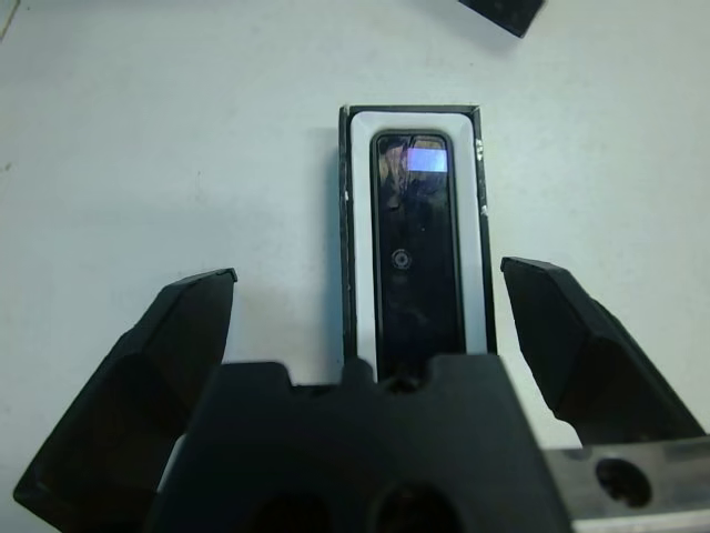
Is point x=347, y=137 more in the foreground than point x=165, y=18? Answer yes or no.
Yes

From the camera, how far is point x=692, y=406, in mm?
126 millimetres

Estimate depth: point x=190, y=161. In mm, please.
126 millimetres

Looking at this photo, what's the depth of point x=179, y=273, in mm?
122 millimetres

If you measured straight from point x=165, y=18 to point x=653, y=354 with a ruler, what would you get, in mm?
238 millimetres

